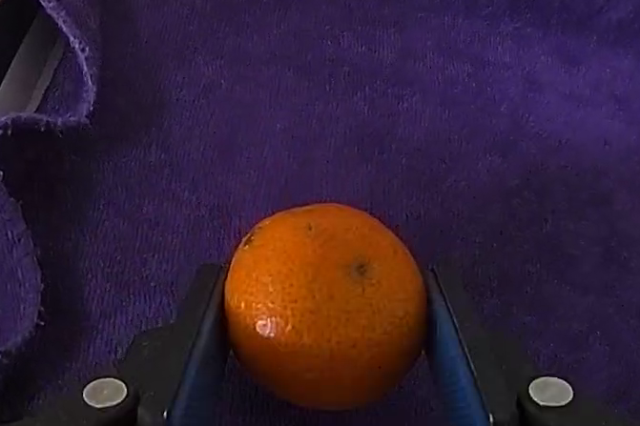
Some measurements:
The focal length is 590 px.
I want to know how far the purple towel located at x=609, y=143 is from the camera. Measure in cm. 18.6 cm
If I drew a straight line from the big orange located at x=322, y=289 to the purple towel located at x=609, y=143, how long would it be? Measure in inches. 5.2 in
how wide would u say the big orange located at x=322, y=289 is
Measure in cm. 3.7 cm
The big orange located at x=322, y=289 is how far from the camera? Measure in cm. 9.8 cm
